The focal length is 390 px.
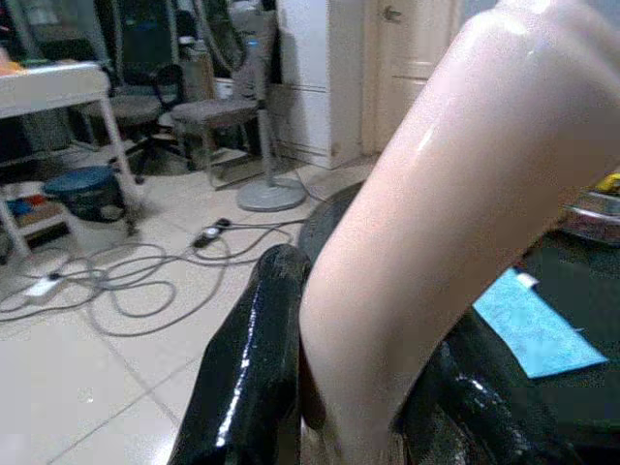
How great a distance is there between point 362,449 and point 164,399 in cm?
104.0

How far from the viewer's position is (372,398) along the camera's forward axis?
0.062 metres

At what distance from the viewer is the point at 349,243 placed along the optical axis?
0.061 meters

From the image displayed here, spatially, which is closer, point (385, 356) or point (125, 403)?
point (385, 356)

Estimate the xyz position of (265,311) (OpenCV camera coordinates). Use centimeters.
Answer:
(-0.7, 1.3, 6.0)

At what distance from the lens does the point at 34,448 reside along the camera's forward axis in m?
0.885

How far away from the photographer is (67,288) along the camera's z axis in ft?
4.303

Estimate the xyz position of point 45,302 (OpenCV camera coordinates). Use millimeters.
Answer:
(-853, 237, 1250)

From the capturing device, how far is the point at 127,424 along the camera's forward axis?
0.917 m

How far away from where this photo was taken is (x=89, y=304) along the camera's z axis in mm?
1239

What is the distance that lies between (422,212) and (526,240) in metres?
0.019

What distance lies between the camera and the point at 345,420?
0.213 ft

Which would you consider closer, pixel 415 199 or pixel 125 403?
pixel 415 199

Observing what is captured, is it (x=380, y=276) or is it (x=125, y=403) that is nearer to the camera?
(x=380, y=276)

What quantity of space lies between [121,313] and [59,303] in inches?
9.06

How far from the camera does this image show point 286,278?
0.224ft

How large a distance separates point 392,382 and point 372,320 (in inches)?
0.45

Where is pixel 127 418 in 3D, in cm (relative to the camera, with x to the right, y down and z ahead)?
(-43.6, 45.3, 92.7)

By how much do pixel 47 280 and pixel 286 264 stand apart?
1517mm

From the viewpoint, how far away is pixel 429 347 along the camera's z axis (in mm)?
60

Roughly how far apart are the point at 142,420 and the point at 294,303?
104.3 centimetres
